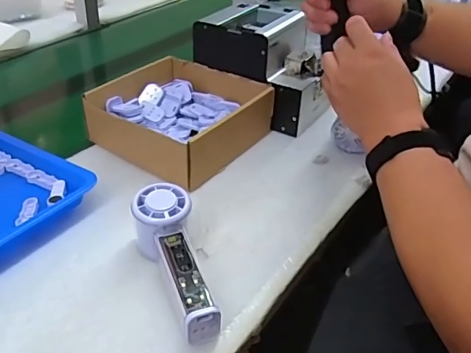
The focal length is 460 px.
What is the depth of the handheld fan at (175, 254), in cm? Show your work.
Endpoints: (154, 183), (196, 345)
Physical size ≈ 15.5 cm
Size in the image = √((196 - 154)² + (345 - 183)²) = 167 px
Distance = focal length × physical size / size in the image = 460 × 15.5 / 167 = 42.7 cm
